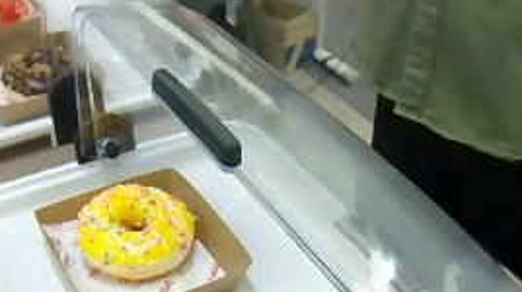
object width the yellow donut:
9 cm
